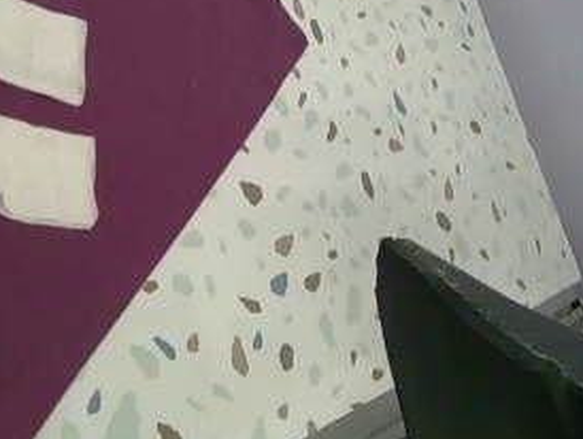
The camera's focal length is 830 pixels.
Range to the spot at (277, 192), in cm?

52.6cm

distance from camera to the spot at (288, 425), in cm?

47.9cm

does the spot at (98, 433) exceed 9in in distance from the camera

Yes

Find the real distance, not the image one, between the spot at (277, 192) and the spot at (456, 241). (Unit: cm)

21.3cm

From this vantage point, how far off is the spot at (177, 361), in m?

0.428m

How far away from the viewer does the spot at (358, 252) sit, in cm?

57.8cm

